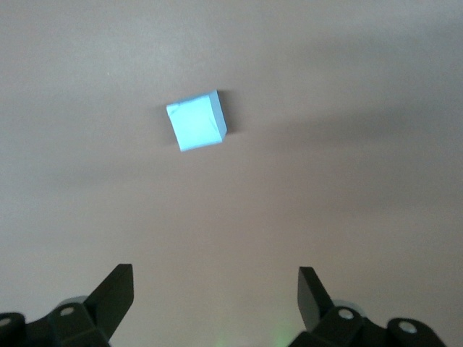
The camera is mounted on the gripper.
Across and up/down, how far is the blue block from where the TCP is pointing in centimeters? No need to be exact. Digits only. Positive means right and up.
Answer: -4, 12
What is the projected distance from the fingertips to the blue block along the approach direction in centimeters? No need to be exact. Digits only.
Answer: 21
